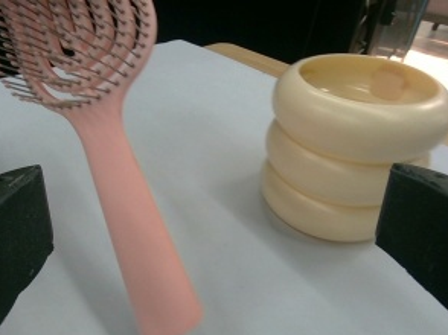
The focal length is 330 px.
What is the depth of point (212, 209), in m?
0.252
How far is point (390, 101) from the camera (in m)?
0.229
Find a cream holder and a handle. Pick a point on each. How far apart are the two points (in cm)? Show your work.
Cream holder: pixel (364, 110), depth ≈ 17.0 cm
Handle: pixel (166, 306), depth ≈ 14.4 cm
Gap across the image ≈ 13.6 cm
Depth gap = 17.0 - 14.4 = 2.6 cm
Straight-line distance = sqrt(gap across the image^2 + depth gap^2) = sqrt(13.6^2 + 2.6^2) = 13.8 cm
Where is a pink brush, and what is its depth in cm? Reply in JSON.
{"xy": [101, 47], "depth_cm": 13.6}
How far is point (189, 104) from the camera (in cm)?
38.9
